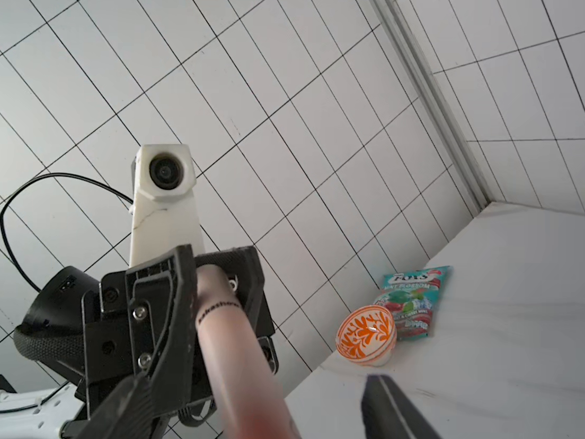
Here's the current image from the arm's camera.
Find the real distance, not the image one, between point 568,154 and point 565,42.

Around 7.4 in.

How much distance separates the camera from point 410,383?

24.4 in or so.

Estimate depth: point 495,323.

That's 24.2 in.

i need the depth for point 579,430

Approximately 18.0 in.

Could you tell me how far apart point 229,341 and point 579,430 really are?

Roughly 20.2 in in a straight line.

